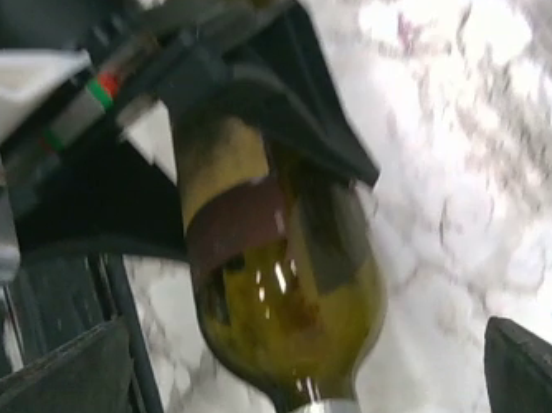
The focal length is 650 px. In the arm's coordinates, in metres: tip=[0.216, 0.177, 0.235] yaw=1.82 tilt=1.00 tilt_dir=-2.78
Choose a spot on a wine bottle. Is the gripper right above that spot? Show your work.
Wine bottle: at (283, 266)
Where the gripper would land: (357, 333)
Gap right in the picture ≈ -0.023 m
Gap up in the picture ≈ 0.022 m
Picture right, in the arm's axes = (cos(yaw), sin(yaw)) = (cos(1.82), sin(1.82)) = (-0.247, 0.969)
Picture up, in the arm's axes = (-sin(yaw), cos(yaw)) = (-0.969, -0.247)
Move = gap right * picture right + gap up * picture up = -0.023 * (-0.247, 0.969) + 0.022 * (-0.969, -0.247) = (-0.016, -0.028) m
Target = tip + move = (0.216, 0.177) + (-0.016, -0.028) = (0.200, 0.149) m
Distance to move = sqrt((-0.016)^2 + (-0.028)^2) = 0.032 m
Lined up (within 0.02 m)? 0.032 >= 0.02, so no
